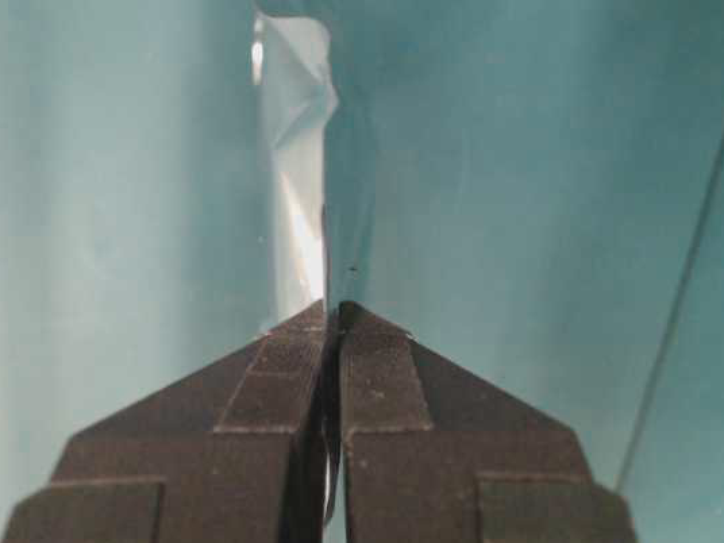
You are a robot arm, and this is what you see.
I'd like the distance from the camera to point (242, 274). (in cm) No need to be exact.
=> It's roughly 32 cm from the lens.
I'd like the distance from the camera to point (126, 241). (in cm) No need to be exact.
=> It's roughly 31 cm from the lens.
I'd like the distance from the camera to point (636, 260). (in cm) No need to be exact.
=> It's roughly 33 cm from the lens.
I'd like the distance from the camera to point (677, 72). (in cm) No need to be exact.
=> It's roughly 30 cm from the lens.
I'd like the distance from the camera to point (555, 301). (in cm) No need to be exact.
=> It's roughly 34 cm from the lens.
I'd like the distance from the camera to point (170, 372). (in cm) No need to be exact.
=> It's roughly 33 cm from the lens.
